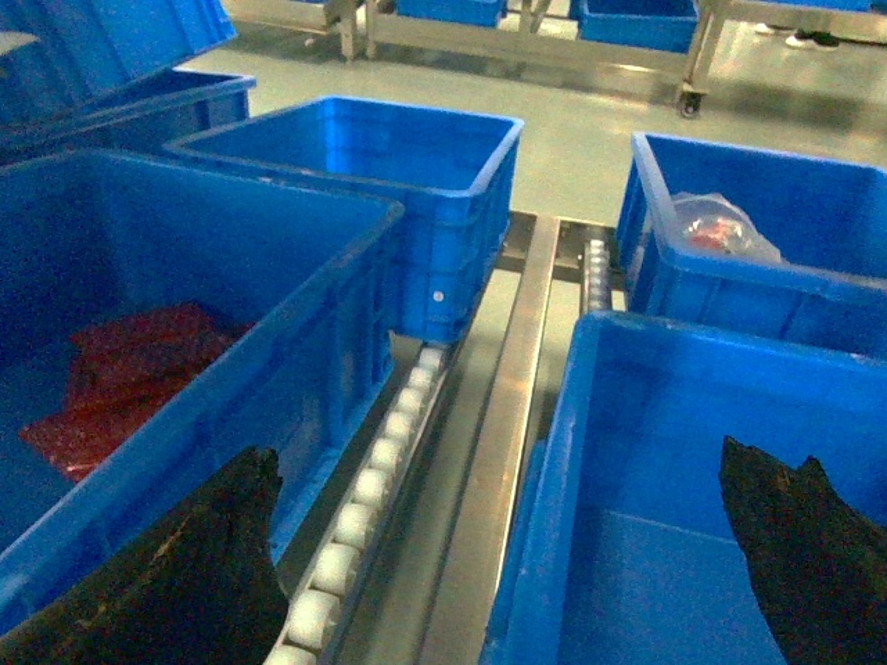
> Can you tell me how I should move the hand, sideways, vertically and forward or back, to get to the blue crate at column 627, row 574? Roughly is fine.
107 mm to the right, 252 mm down, 167 mm forward
